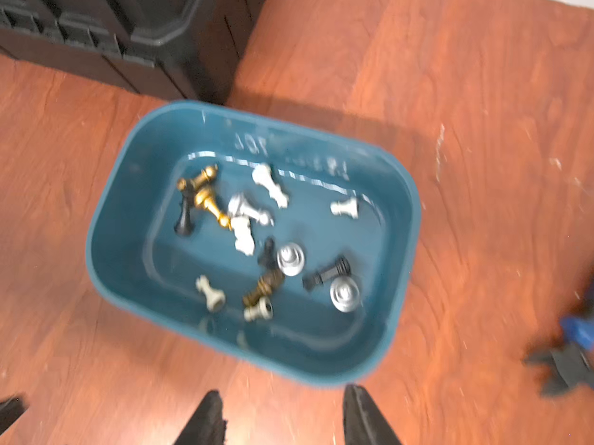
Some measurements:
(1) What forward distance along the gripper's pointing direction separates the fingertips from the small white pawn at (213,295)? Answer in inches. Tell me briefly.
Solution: Roughly 6.7 in ahead of the tips.
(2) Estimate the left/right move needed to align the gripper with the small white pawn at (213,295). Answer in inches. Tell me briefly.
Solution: Estimate: 2.8 in left.
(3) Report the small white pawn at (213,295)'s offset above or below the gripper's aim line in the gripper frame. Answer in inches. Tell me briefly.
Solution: Move 3.6 in down.
